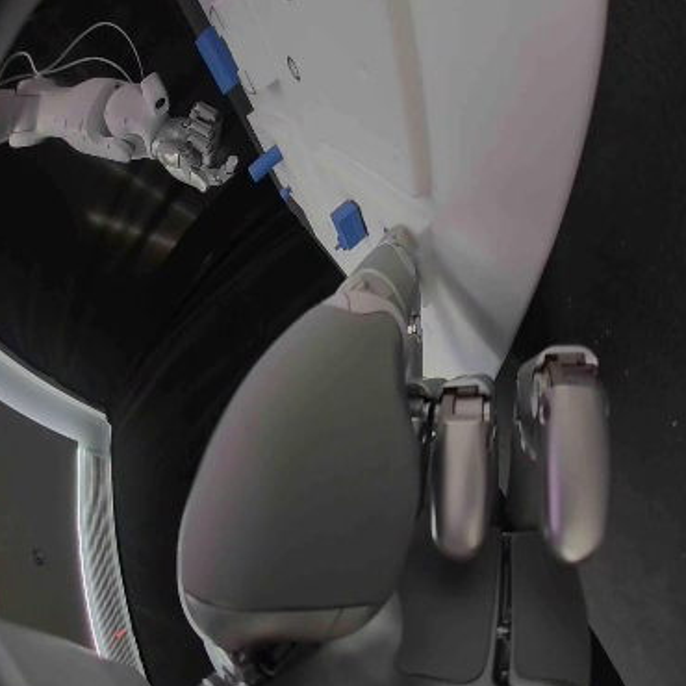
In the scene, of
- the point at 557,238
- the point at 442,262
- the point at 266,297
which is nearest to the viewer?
the point at 557,238

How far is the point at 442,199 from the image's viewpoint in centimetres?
9.2

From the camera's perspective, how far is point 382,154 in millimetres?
99

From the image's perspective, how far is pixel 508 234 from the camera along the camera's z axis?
0.072m

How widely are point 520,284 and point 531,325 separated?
0.063 ft

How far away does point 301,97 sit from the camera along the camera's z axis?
0.125 m

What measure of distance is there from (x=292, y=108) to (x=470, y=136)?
16.8 cm

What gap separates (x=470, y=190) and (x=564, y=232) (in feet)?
0.115

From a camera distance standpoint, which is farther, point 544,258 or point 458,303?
point 458,303

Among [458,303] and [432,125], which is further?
[458,303]

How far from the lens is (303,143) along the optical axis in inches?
7.59

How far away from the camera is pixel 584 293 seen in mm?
56

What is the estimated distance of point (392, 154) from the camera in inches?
3.66

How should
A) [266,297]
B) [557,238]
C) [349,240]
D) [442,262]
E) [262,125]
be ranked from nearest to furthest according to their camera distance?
[557,238], [442,262], [349,240], [262,125], [266,297]

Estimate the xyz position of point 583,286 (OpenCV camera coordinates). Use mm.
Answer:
(75, -15, 55)

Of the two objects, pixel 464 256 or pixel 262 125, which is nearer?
pixel 464 256

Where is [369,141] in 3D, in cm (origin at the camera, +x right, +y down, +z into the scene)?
(1.1, -7.3, 9.9)

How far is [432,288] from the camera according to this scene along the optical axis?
0.147 metres

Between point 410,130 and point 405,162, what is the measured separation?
0.043 feet

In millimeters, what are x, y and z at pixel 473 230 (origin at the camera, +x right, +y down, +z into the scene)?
(51, -36, 87)

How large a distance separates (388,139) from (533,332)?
9.0cm

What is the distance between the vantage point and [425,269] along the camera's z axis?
140mm
